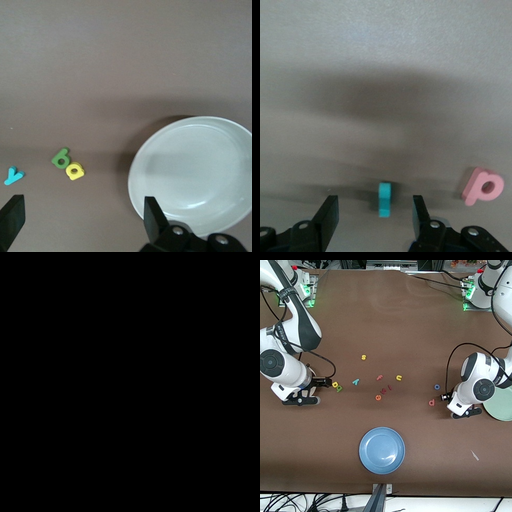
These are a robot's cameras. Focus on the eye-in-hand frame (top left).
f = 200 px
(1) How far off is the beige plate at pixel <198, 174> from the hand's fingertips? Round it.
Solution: approx. 22 cm
